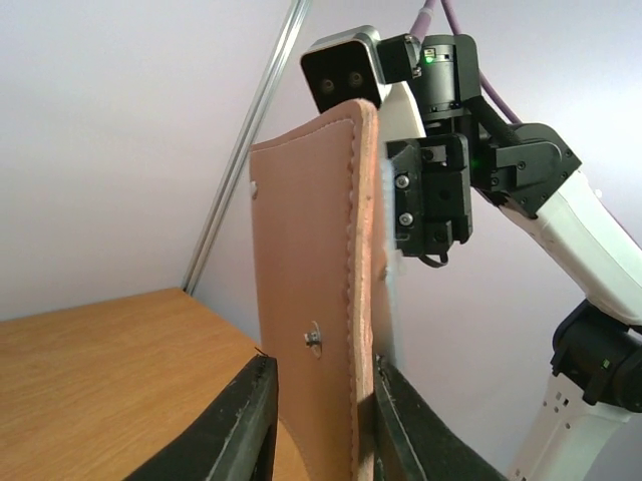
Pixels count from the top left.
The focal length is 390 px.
Tell me how far into the scene the spot at [175, 162] sits, measured from the camera.
a) 0.22 m b) 0.42 m c) 0.80 m
c)
Is the spot at [535, 100] in front of the spot at [244, 302], as seen from the camera?
a) No b) Yes
b)
Please compute the straight-line distance between the spot at [535, 100] and the spot at [244, 302].
a) 1.05 m b) 1.49 m c) 0.74 m
c)
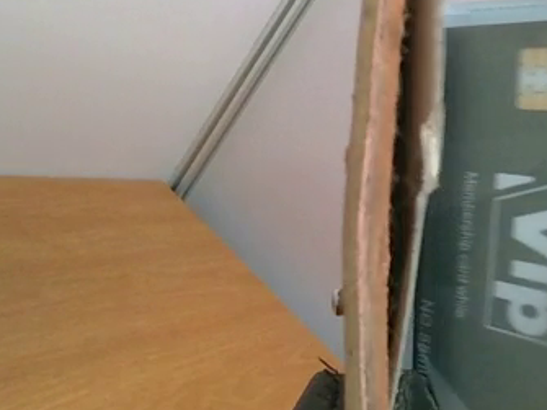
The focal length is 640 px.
Tell me how far into the scene the spot at [5, 120] sits, measured from the camera.
a) 0.74 m b) 1.16 m c) 0.48 m
a)
Is the spot at [524, 293] in front of the spot at [231, 79], as seen from the camera?
a) No b) Yes
b)
Please compute the straight-line distance between the spot at [515, 172] and the spot at [5, 120].
a) 1.04 m b) 0.50 m c) 0.72 m d) 1.49 m
c)
